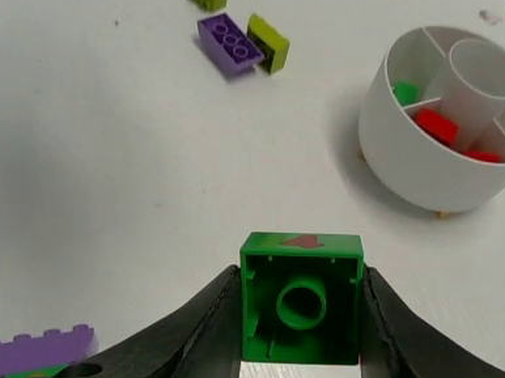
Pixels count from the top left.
Question: Keeping the square green lego at column 302, row 279 where it is, which way must the green brick at column 407, row 93 be moved to reach it, right or left?
Answer: left

Question: Which direction in the image, down or up, should the green brick at column 407, row 93 be moved toward the square green lego at column 302, row 279?
Answer: down

Question: Looking at the purple lego at column 229, row 47, would the square green lego at column 302, row 279 have to come closer to the camera or go farther from it to end up there?
Answer: farther

Question: To get to the green brick at column 407, row 93, must the purple lego at column 229, row 47 move right or left in the picture?
Answer: right

Question: Please say whether the purple lego at column 229, row 47 is too wide for gripper fingers that open to 6 cm.
Answer: Nope.

Question: If the green brick at column 407, row 93 stays put, does the square green lego at column 302, row 279 need a nudge closer to the camera or farther from the camera to meet it?
Answer: farther

Question: Picture-wise, does getting the purple lego at column 229, row 47 to the square green lego at column 302, row 279 require moving it down or up?
Answer: down

